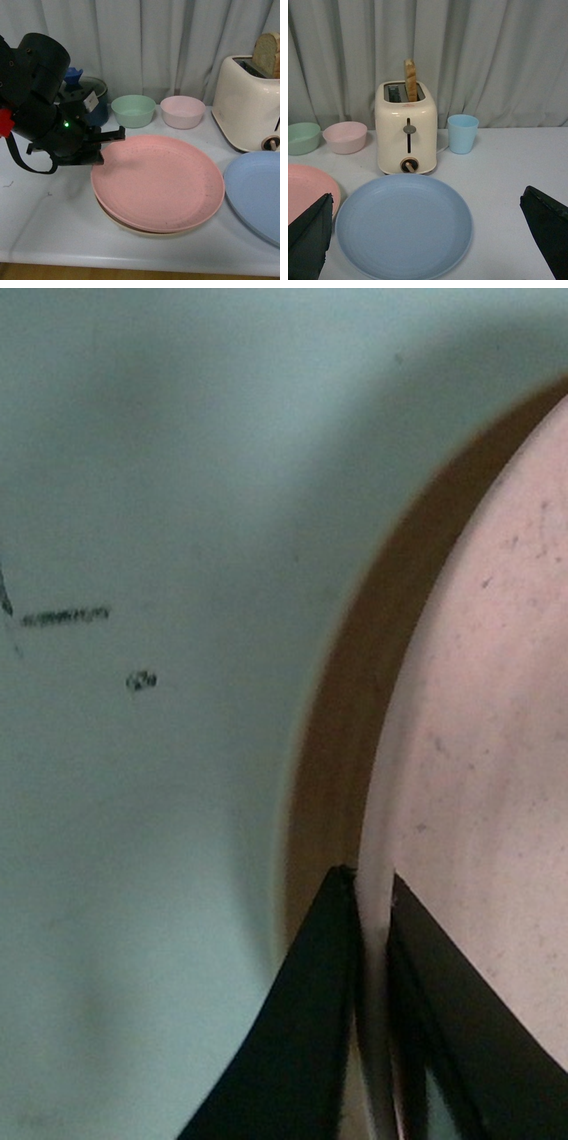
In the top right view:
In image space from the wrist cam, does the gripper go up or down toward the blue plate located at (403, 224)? down
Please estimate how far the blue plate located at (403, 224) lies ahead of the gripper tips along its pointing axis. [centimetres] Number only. 20.5
